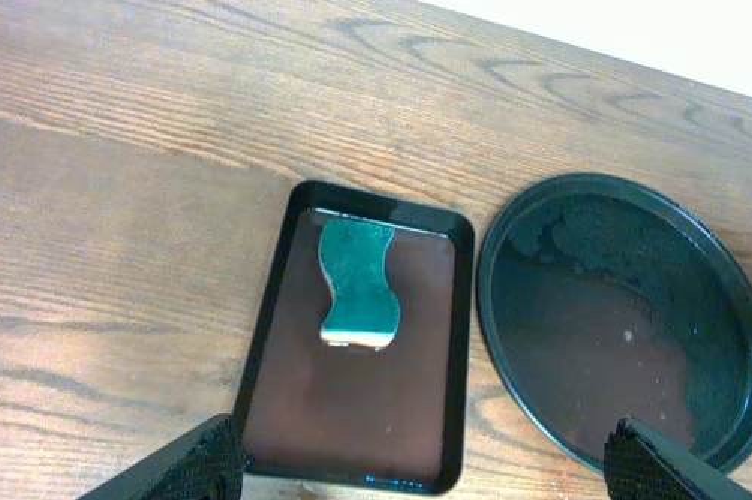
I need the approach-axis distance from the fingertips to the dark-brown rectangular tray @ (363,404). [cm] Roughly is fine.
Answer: The dark-brown rectangular tray @ (363,404) is 27 centimetres ahead.
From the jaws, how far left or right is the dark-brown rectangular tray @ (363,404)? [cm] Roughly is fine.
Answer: Around 6 centimetres left.
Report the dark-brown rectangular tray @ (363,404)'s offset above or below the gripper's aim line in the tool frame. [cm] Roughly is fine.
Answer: The gripper's vertical error to the dark-brown rectangular tray @ (363,404), expressed in its own frame, is 23 centimetres down.
